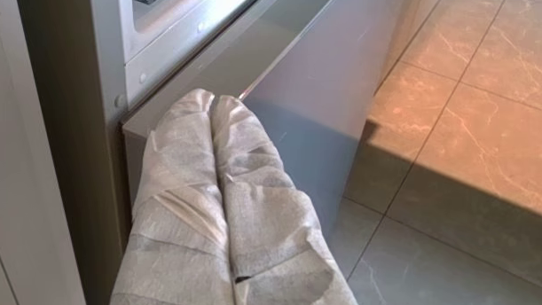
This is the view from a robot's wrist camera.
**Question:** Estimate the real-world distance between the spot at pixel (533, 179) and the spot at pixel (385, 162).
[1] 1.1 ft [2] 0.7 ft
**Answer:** [1] 1.1 ft

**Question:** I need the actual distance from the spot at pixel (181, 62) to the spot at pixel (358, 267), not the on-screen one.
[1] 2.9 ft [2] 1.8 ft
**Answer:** [1] 2.9 ft

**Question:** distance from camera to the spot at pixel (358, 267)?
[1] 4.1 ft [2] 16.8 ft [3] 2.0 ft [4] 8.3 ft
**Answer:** [1] 4.1 ft

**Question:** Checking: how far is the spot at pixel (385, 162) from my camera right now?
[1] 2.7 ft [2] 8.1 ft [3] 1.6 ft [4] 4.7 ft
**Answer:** [4] 4.7 ft

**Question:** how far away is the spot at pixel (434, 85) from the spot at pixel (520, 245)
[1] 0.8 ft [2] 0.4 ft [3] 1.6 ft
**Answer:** [3] 1.6 ft

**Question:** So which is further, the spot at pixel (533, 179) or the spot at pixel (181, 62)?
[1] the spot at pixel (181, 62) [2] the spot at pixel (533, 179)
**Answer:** [2] the spot at pixel (533, 179)

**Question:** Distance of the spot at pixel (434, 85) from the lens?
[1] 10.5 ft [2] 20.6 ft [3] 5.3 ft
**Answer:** [3] 5.3 ft

